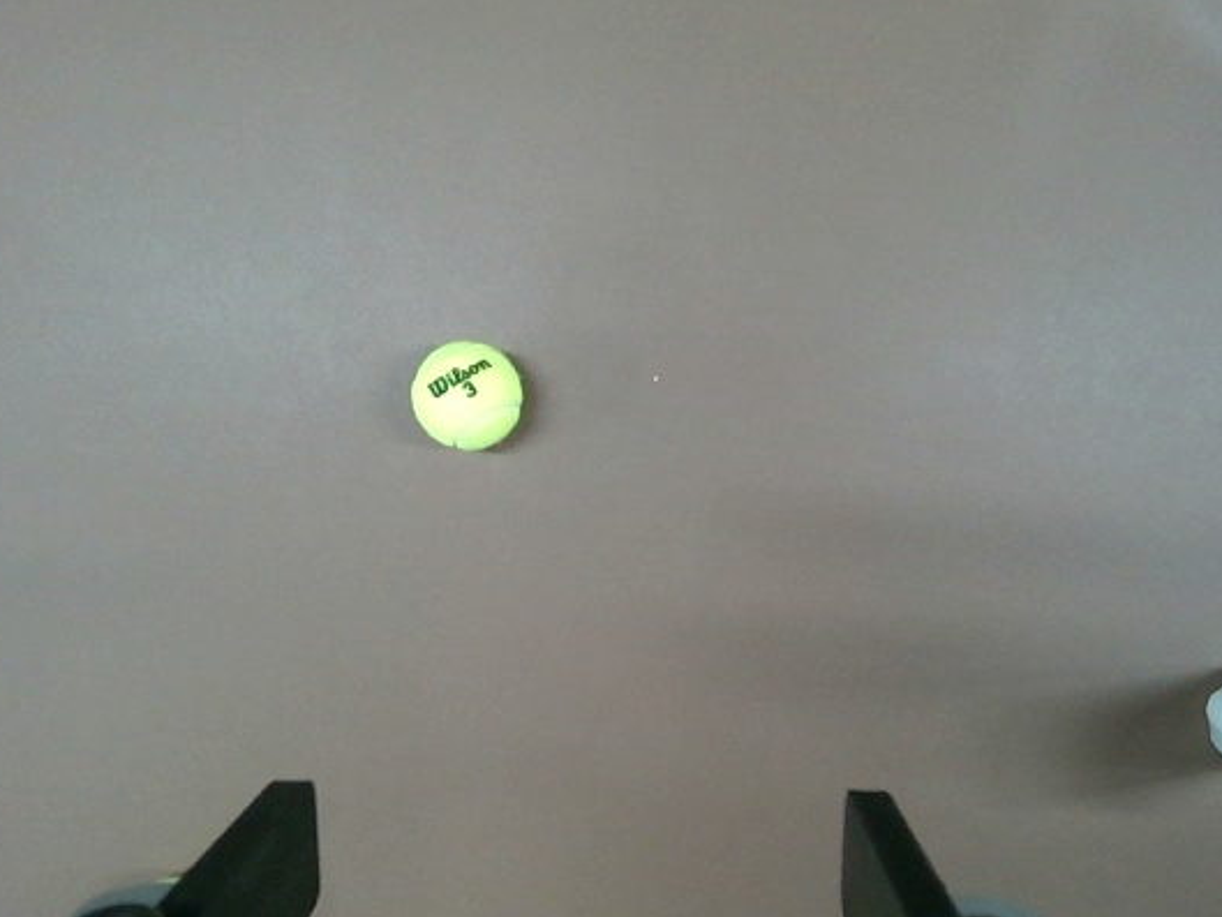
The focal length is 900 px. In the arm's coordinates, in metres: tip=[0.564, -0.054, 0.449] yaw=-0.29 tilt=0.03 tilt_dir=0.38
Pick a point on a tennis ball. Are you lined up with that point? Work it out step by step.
Tennis ball: pixel (470, 386)
Spot straight below the gripper: (608, 546)
Offset right in the image ≈ -0.082 m
Offset up in the image ≈ 0.107 m
Image right, in the arm's axes = (cos(yaw), sin(yaw)) = (cos(-0.29), sin(-0.29)) = (0.958, -0.286)
Image up, in the arm's axes = (-sin(yaw), cos(yaw)) = (0.286, 0.958)
Move = offset right × image right + offset up × image up = -0.082 × (0.958, -0.286) + 0.107 × (0.286, 0.958) = (-0.048, 0.126) m
Goal = tip + move = (0.564, -0.054) + (-0.048, 0.126) = (0.516, 0.072) m
Distance to move = √((-0.048)² + 0.126²) = 0.135 m
Lined up (within 0.02 m)? 0.135 ≥ 0.02, so no
